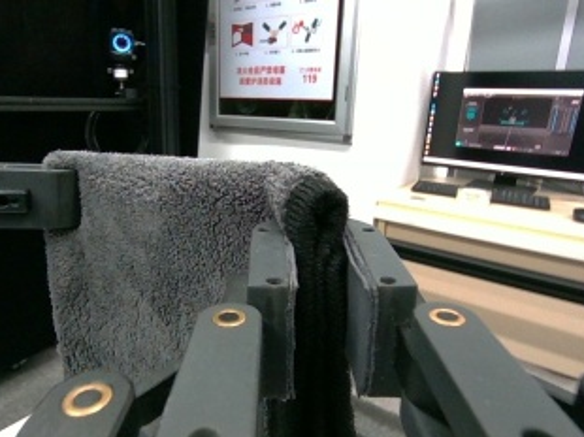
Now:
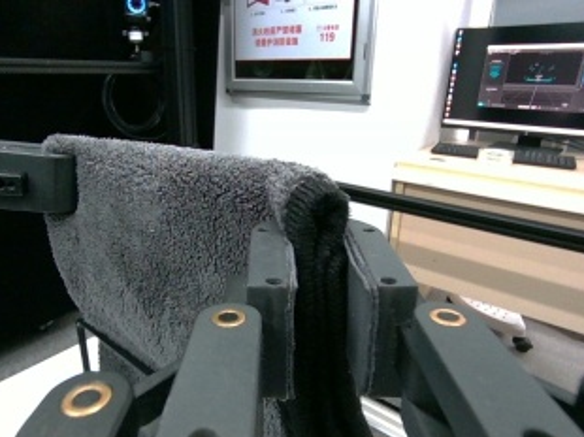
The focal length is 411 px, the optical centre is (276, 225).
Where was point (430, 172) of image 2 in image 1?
[411, 211]
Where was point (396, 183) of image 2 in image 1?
[378, 222]
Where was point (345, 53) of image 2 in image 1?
[327, 95]
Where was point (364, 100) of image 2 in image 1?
[346, 140]
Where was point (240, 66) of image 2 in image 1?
[224, 103]
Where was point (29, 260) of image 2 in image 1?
[3, 298]
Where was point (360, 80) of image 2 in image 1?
[342, 120]
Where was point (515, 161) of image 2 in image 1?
[492, 200]
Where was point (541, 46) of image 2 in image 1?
[514, 90]
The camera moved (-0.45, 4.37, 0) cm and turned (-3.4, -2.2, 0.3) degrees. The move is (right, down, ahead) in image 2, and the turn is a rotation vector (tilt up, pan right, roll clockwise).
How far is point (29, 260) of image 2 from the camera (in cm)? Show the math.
Match in image 1: (3, 298)
Lens distortion: small
With the camera's turn undone = (3, 298) rotated by (3.4, 2.2, -0.3) degrees = (28, 273)
Shift in y = 273 - 260 = 13 px
Pixels from centre = 273 - 225 = 48 px
Depth = (focal length * move down - pixels from centre * move ahead) / shift = (411 * 4.37 - 48 * 0) / 13 = (1796.07 - 0) / 13 = 1796.07 / 13 = 138.2 cm
